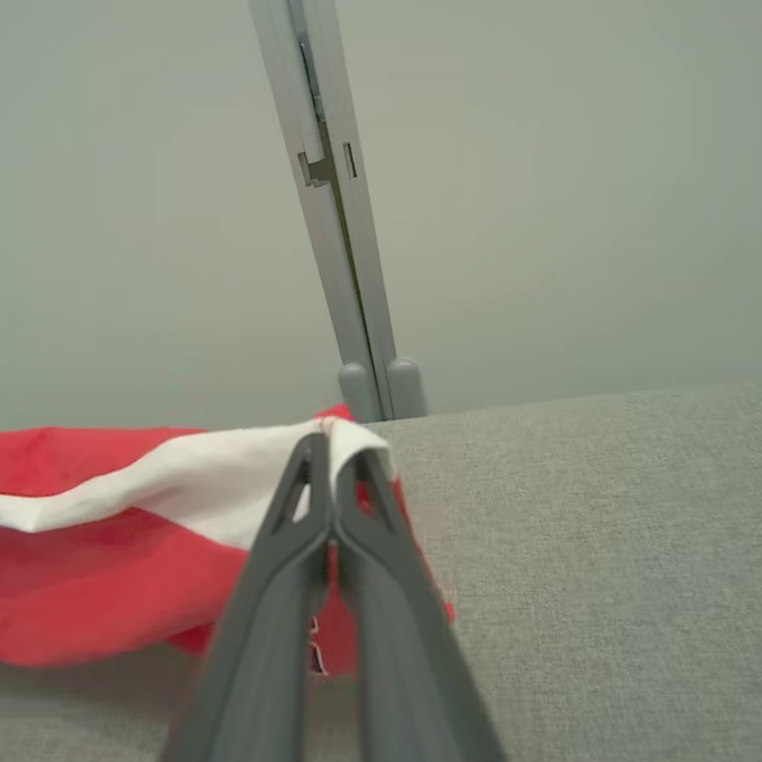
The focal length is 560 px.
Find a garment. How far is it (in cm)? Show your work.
Pixel: (39, 547)
Endpoints: (44, 428), (45, 664)
Span in pixels = √((45 − 44)² + (664 − 428)²) = 236 px
Real span ≈ 8.8 cm
Depth = focal length × real span / span in pixels = 560 × 8.8 / 236 = 20.9 cm
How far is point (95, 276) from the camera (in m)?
0.72
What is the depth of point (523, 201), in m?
0.58
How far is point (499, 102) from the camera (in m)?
0.53
